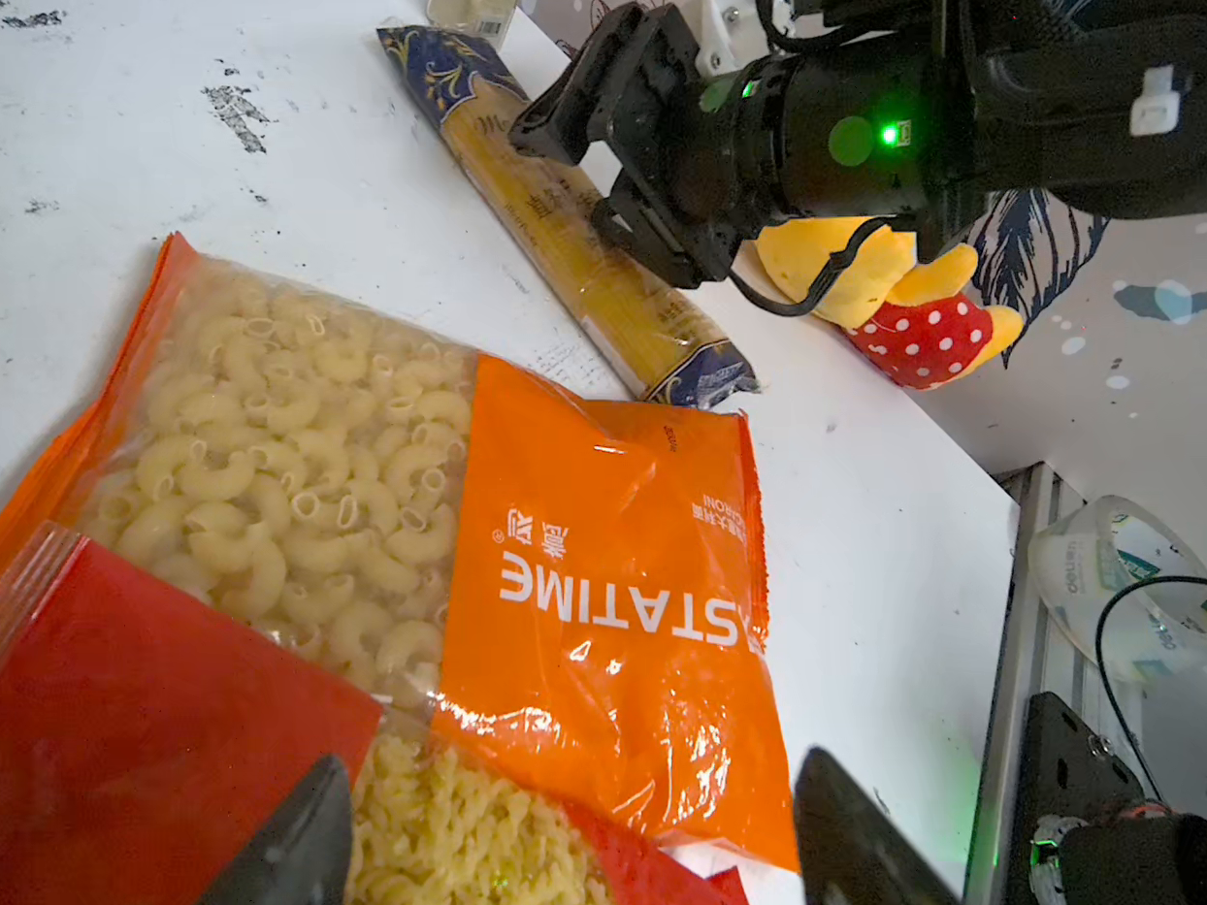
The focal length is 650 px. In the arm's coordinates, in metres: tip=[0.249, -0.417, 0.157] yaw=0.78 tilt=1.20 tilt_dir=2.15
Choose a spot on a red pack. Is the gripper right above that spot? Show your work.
Red pack: at (143, 731)
Going straight down, the gripper lands at: (402, 857)
Offset right in the image ≈ -0.064 m
Offset up in the image ≈ 0.022 m
Image right, in the arm's axes = (cos(yaw), sin(yaw)) = (cos(0.78), sin(0.78)) = (0.711, 0.703)
Image up, in the arm's axes = (-sin(yaw), cos(yaw)) = (-0.703, 0.711)
Move = offset right * image right + offset up * image up = -0.064 * (0.711, 0.703) + 0.022 * (-0.703, 0.711) = (-0.061, -0.029) m
Target = tip + move = (0.249, -0.417) + (-0.061, -0.029) = (0.188, -0.446) m
Distance to move = sqrt((-0.061)^2 + (-0.029)^2) = 0.068 m
Lined up (within 0.02 m)? 0.068 >= 0.02, so no
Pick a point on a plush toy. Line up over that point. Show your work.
Plush toy: at (926, 336)
Going straight down, the gripper lands at: (402, 857)
Offset right in the image ≈ 0.312 m
Offset up in the image ≈ 0.294 m
Image right, in the arm's axes = (cos(yaw), sin(yaw)) = (cos(0.78), sin(0.78)) = (0.711, 0.703)
Image up, in the arm's axes = (-sin(yaw), cos(yaw)) = (-0.703, 0.711)
Move = offset right * image right + offset up * image up = 0.312 * (0.711, 0.703) + 0.294 * (-0.703, 0.711) = (0.015, 0.428) m
Target = tip + move = (0.249, -0.417) + (0.015, 0.428) = (0.264, 0.011) m
Distance to move = sqrt(0.015^2 + 0.428^2) = 0.428 m
Lined up already (within 0.02 m)? 0.428 >= 0.02, so no
